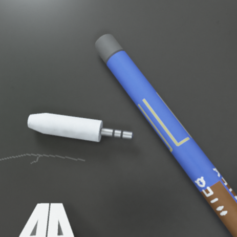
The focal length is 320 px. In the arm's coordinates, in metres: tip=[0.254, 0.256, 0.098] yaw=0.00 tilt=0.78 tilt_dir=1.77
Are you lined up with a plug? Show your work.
Plug: pixel (74, 127)
Going straight down, the gripper lands at: (54, 211)
Offset right in the image ~ 0.011 m
Offset up in the image ~ 0.034 m
Image right, in the arm's axes = (cos(yaw), sin(yaw)) = (cos(0.00), sin(0.00)) = (1.000, 0.000)
Image up, in the arm's axes = (-sin(yaw), cos(yaw)) = (0.000, 1.000)
Move = offset right * image right + offset up * image up = 0.011 * (1.000, 0.000) + 0.034 * (0.000, 1.000) = (0.011, 0.034) m
Goal = tip + move = (0.254, 0.256) + (0.011, 0.034) = (0.265, 0.290) m
Distance to move = sqrt(0.011**2 + 0.034**2) = 0.036 m
Lined up (within 0.02 m)? 0.036 >= 0.02, so no
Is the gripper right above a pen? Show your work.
Pen: pixel (179, 141)
Going straight down, the gripper lands at: (54, 211)
Offset right in the image ~ 0.053 m
Offset up in the image ~ 0.026 m
Image right, in the arm's axes = (cos(yaw), sin(yaw)) = (cos(0.00), sin(0.00)) = (1.000, 0.000)
Image up, in the arm's axes = (-sin(yaw), cos(yaw)) = (0.000, 1.000)
Move = offset right * image right + offset up * image up = 0.053 * (1.000, 0.000) + 0.026 * (0.000, 1.000) = (0.053, 0.026) m
Goal = tip + move = (0.254, 0.256) + (0.053, 0.026) = (0.307, 0.282) m
Distance to move = sqrt(0.053**2 + 0.026**2) = 0.059 m
Lined up (within 0.02 m)? 0.059 >= 0.02, so no
